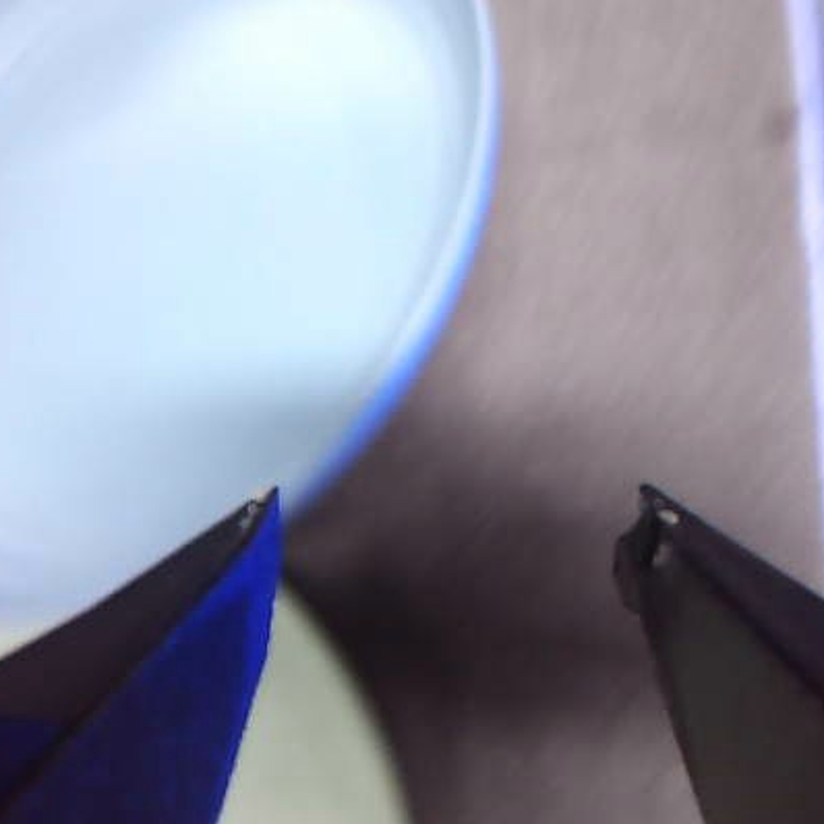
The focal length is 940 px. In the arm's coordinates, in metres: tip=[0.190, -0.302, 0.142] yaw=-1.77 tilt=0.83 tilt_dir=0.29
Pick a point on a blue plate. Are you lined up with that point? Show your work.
Blue plate: at (129, 206)
Going straight down, the gripper lands at: (695, 590)
Error right in the picture ≈ -0.130 m
Error up in the picture ≈ 0.106 m
Picture right, in the arm's axes = (cos(yaw), sin(yaw)) = (cos(-1.77), sin(-1.77)) = (-0.198, -0.980)
Picture up, in the arm's axes = (-sin(yaw), cos(yaw)) = (0.980, -0.198)
Move = error right × picture right + error up × picture up = -0.130 × (-0.198, -0.980) + 0.106 × (0.980, -0.198) = (0.130, 0.106) m
New position = tip + move = (0.190, -0.302) + (0.130, 0.106) = (0.320, -0.196) m
Length of the move = √(0.130² + 0.106²) = 0.168 m
Lined up (within 0.02 m)? 0.168 ≥ 0.02, so no
